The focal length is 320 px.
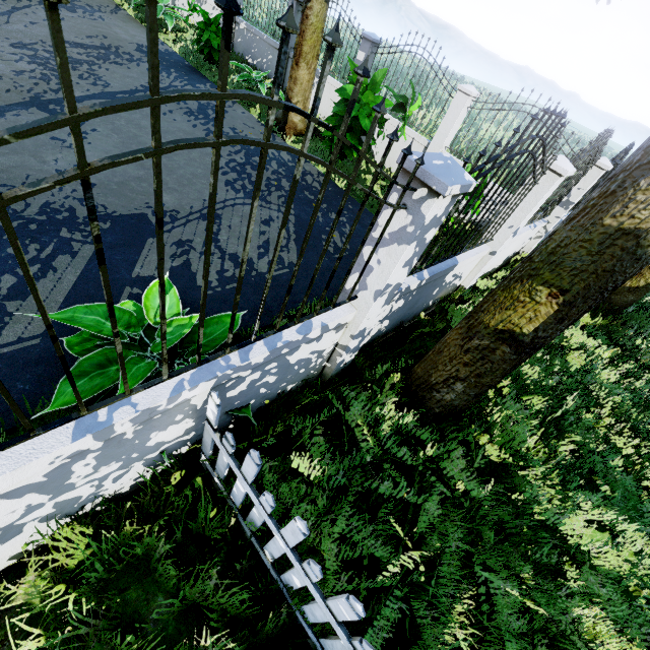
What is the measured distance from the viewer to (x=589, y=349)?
581 centimetres

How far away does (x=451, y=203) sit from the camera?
2.39 meters

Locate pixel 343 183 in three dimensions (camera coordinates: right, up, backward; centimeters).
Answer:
(45, 343, -786)

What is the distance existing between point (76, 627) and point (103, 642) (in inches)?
10.7

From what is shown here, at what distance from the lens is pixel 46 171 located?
478 cm

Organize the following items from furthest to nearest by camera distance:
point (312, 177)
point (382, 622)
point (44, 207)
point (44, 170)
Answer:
point (312, 177)
point (44, 170)
point (44, 207)
point (382, 622)

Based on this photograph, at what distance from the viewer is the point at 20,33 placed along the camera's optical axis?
25.4ft

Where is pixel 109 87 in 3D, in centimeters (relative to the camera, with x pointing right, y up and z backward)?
(-487, 535, -733)

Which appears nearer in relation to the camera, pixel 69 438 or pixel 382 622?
pixel 69 438

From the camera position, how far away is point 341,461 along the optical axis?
3.10 m

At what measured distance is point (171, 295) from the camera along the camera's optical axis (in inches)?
126

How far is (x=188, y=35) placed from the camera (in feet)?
41.1

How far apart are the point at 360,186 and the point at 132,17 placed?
1617 cm

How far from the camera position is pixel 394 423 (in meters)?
3.45

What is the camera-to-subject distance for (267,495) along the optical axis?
1.95 metres

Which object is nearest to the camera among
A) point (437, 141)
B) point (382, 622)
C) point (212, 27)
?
point (382, 622)

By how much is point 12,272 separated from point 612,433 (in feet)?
24.9

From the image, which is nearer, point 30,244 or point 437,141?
point 30,244

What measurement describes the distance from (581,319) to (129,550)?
7896 mm

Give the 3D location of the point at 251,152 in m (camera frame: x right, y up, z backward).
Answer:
(-1.70, 3.97, -7.49)

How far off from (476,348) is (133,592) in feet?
10.7

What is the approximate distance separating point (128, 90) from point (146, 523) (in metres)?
9.18

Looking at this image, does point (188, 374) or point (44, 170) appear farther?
point (44, 170)
